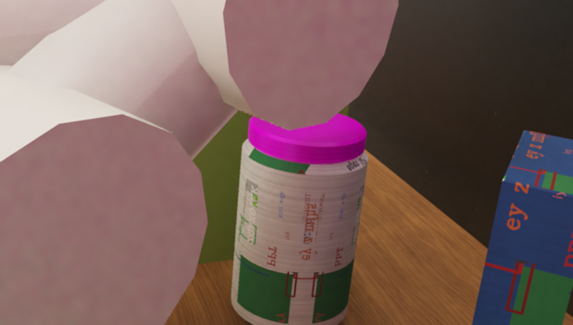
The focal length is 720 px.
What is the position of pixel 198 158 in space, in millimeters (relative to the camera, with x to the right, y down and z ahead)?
(-68, -3, 553)

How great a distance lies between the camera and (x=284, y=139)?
0.455 meters

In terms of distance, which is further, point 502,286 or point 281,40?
point 502,286

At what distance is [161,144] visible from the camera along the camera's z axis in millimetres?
250

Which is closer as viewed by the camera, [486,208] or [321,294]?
[321,294]

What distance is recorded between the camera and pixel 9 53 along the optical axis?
27.5cm

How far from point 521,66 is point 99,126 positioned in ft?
1.871

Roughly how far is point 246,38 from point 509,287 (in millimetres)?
174

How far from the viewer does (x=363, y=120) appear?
41.24 inches

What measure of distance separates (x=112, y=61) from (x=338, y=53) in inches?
3.72

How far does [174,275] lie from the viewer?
27.5cm

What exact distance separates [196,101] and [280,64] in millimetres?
35

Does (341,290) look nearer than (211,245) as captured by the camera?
Yes

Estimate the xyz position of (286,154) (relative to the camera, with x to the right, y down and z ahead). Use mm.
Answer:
(0, -5, 456)

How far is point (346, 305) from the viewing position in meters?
0.520

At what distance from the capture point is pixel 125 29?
0.874ft

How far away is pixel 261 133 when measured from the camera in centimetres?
46.5
